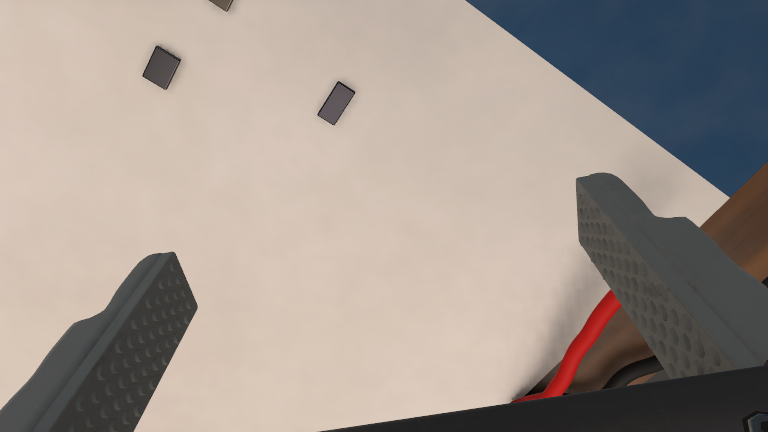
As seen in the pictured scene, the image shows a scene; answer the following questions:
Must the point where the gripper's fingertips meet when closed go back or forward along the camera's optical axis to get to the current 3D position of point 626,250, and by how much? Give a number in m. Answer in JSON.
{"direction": "back", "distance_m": 0.040}

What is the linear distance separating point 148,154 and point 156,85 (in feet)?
0.155

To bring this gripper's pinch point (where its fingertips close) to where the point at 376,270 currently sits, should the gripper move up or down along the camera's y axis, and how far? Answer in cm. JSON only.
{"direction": "down", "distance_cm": 3.2}

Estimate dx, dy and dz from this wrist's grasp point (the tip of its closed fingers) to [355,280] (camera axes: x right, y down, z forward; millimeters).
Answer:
(-19, 39, 249)

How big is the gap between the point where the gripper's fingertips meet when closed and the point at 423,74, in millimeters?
207

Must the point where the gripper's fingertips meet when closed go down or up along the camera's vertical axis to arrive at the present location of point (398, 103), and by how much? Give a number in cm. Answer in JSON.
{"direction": "up", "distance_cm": 7.9}

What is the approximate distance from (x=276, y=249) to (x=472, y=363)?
18.2cm

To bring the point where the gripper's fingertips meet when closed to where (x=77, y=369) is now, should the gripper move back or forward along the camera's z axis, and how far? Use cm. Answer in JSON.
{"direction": "back", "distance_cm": 4.2}

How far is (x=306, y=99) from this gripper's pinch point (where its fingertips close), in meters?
0.211

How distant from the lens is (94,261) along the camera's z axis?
393 millimetres

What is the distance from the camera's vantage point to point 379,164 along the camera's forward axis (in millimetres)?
361

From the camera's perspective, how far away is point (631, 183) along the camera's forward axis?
0.367m

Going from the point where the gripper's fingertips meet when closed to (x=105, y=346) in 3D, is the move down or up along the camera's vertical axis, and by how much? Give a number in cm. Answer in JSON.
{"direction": "down", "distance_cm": 1.9}

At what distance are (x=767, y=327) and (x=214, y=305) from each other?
1.251ft

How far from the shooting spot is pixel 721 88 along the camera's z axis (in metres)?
0.339

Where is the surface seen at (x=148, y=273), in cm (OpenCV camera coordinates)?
(-6.2, 1.5, 14.3)

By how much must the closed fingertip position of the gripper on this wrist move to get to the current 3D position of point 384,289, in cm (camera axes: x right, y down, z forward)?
(0.3, 4.6, 25.2)

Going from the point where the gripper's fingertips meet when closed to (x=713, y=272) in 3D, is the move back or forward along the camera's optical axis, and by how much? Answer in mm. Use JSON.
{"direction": "back", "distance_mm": 56}

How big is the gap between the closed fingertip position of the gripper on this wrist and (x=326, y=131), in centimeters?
21.1

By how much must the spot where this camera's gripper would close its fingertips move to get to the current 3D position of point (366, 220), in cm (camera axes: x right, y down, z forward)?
(-1.0, -0.5, 22.7)
